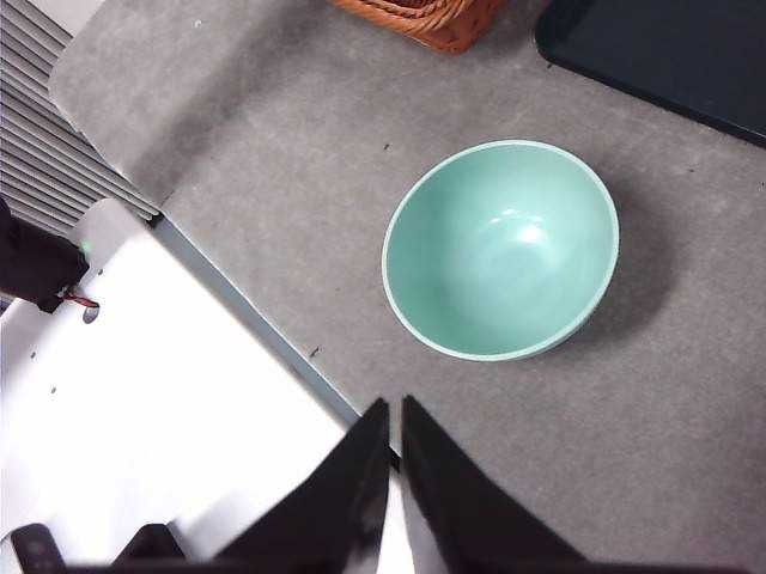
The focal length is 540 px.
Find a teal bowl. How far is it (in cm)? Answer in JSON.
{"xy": [500, 244], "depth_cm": 32.6}
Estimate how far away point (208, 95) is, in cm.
49.6
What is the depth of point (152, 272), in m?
0.449
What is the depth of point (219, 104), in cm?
48.6
